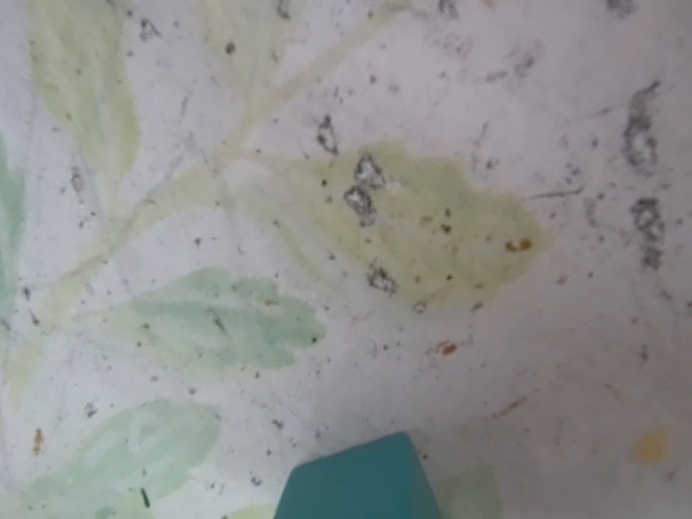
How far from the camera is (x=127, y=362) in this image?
0.383 ft

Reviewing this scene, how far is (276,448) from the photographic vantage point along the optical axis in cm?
11.6

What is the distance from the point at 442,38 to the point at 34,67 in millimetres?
80

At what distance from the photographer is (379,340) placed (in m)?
0.109

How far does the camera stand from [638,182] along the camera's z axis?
97mm

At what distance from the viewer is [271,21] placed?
0.101 metres

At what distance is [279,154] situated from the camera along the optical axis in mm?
105

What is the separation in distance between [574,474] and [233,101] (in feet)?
0.336

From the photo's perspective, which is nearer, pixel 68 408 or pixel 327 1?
pixel 327 1

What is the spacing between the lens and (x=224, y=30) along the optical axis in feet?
0.335

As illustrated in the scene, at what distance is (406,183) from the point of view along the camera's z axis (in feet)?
0.337

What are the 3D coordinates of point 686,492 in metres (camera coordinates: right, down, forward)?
(0.074, 0.048, 0.106)

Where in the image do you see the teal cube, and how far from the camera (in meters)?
[356, 514], 0.089 meters

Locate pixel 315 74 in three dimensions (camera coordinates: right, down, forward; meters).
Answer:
(-0.006, -0.032, 0.101)

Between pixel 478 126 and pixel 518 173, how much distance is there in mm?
11

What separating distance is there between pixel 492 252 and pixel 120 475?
10.0 centimetres
